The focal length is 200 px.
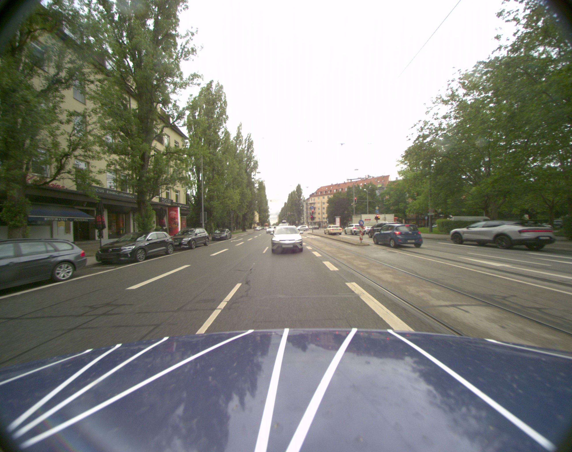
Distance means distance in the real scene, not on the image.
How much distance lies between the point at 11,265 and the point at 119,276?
2.55 m

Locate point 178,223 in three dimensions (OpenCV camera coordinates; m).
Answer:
(-12.65, -0.59, 23.35)

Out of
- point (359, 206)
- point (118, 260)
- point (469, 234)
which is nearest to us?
point (118, 260)

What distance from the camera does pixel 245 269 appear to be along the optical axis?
25.9ft

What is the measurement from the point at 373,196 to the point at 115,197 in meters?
66.7

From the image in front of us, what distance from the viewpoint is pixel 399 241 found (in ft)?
37.9

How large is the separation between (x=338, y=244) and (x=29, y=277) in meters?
14.9

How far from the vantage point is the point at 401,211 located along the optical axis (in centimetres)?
6209

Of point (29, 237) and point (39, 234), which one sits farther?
point (39, 234)

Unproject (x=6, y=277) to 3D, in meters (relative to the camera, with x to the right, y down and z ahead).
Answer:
(-7.24, 1.28, 5.19)

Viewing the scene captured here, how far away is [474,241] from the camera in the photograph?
13211 millimetres

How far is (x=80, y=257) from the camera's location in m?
7.11

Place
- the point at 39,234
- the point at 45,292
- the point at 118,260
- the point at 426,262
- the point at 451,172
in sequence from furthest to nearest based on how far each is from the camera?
1. the point at 451,172
2. the point at 39,234
3. the point at 118,260
4. the point at 426,262
5. the point at 45,292

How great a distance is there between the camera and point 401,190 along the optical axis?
212 ft

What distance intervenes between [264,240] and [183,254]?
10582 mm

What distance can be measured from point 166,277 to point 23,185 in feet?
31.3

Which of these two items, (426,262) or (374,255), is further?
(374,255)

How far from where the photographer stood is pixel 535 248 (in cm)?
1131

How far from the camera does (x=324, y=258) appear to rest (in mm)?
9404

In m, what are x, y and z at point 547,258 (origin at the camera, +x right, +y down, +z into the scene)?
(11.09, 1.30, 8.54)

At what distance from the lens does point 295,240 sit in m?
11.7

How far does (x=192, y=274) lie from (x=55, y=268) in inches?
154
